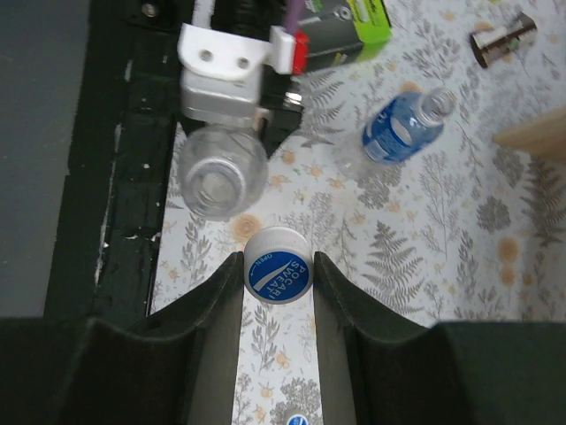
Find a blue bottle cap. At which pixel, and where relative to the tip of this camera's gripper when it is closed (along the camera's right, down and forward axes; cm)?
(279, 282), offset (0.0, 0.7, -0.9)

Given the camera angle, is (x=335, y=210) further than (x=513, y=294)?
No

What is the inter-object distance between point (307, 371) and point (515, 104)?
1.770 feet

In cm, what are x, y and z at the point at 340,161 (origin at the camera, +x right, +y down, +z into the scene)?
(8.2, -7.9, 50.4)

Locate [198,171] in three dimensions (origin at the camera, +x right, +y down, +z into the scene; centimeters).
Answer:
(-4.1, -2.2, 16.8)

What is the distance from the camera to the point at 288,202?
1.590ft

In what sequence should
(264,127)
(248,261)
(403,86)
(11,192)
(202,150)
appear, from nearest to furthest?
1. (248,261)
2. (202,150)
3. (264,127)
4. (11,192)
5. (403,86)

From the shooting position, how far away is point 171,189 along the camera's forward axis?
456mm

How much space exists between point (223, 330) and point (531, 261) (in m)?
0.622

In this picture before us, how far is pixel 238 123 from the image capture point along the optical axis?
198mm

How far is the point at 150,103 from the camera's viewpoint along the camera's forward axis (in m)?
0.463

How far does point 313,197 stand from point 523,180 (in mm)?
358

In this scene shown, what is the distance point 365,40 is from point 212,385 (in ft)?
1.634

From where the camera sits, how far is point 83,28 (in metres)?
0.453

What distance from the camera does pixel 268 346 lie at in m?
0.464

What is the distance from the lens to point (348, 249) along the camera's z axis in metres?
0.495

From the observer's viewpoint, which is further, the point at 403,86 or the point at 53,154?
the point at 403,86

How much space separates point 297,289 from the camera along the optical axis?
0.142 meters
